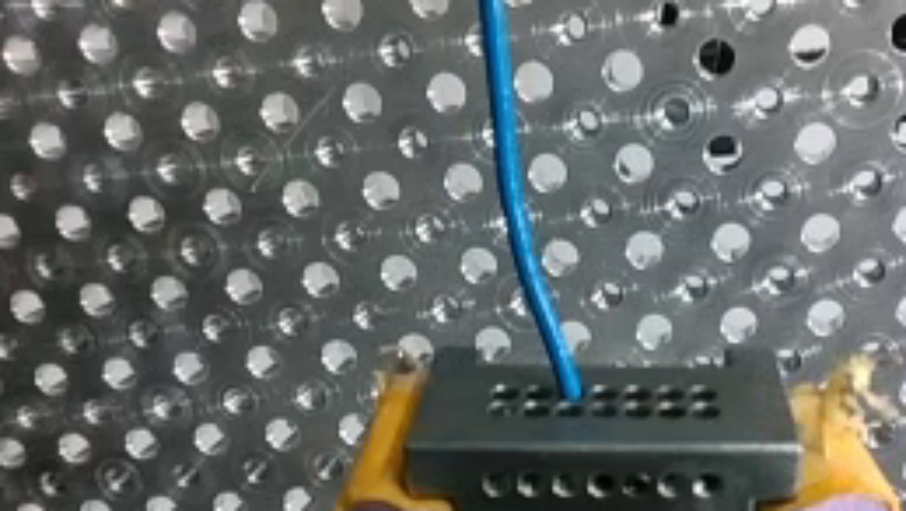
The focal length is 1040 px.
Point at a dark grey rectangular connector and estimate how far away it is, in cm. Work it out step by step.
Pixel: (676, 435)
Edge pixels: (411, 434), (795, 434)
Size in pixels = 795 - 411 = 384 px
Real size ≈ 4.4 cm
Distance = focal length · real size / size in pixels = 1040 · 4.4 / 384 = 11.9 cm
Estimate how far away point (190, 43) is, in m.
0.24
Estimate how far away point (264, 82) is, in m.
0.24
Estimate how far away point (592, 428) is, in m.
0.12
